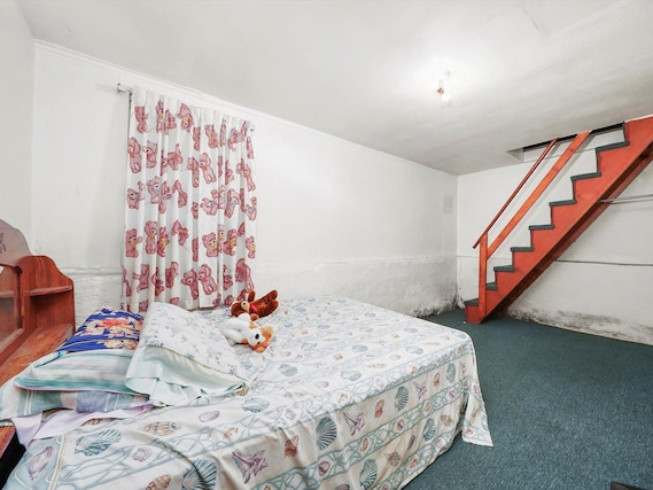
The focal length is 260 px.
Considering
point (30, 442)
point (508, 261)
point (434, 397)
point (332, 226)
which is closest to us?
point (30, 442)

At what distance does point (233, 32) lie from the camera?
156cm

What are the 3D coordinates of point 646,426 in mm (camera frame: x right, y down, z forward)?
(1938, 1093, 1421)

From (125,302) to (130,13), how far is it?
5.81 ft

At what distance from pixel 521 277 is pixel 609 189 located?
1.35 m

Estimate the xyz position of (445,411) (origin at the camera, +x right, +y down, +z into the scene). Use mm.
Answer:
(667, 918, 1370)

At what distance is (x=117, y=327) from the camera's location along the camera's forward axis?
51.6 inches

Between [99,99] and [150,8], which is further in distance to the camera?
[99,99]

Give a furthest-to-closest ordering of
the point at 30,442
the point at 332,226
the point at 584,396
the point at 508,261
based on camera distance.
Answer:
the point at 508,261, the point at 332,226, the point at 584,396, the point at 30,442

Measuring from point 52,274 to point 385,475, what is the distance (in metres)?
1.95

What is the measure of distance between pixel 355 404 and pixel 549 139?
376 cm

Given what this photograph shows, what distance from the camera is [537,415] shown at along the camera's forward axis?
1580 mm

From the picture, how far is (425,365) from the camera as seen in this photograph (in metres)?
1.27

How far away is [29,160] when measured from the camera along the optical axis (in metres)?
1.70

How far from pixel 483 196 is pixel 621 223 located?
1633 millimetres

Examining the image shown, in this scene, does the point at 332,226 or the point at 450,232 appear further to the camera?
the point at 450,232

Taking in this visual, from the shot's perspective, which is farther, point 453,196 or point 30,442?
point 453,196

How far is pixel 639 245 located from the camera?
2727 millimetres

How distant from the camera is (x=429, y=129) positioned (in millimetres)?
2714

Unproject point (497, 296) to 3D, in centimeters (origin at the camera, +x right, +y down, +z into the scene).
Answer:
(233, 70, 331)

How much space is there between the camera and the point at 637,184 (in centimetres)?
273

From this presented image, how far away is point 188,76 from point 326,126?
4.30 feet

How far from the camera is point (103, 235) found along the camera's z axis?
1921 mm
